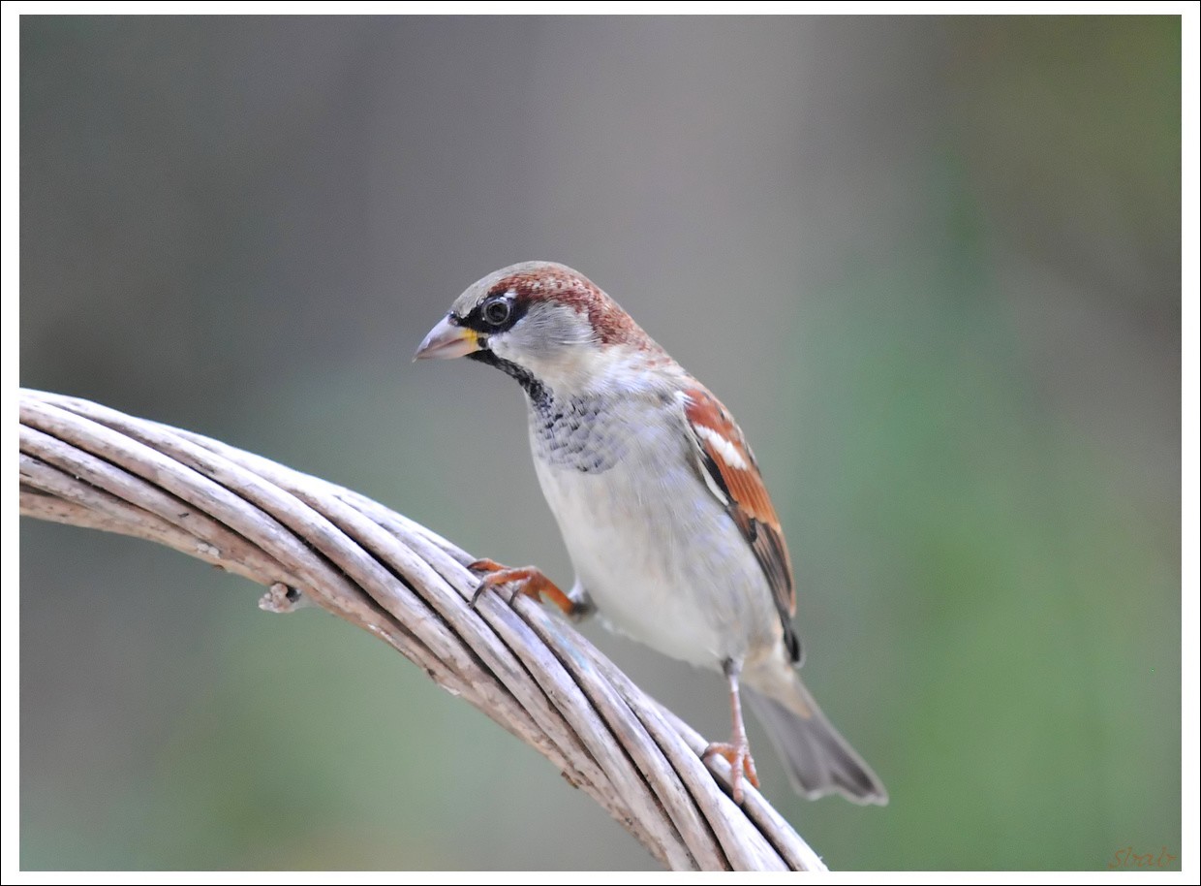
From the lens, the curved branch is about 13.6 inches away.
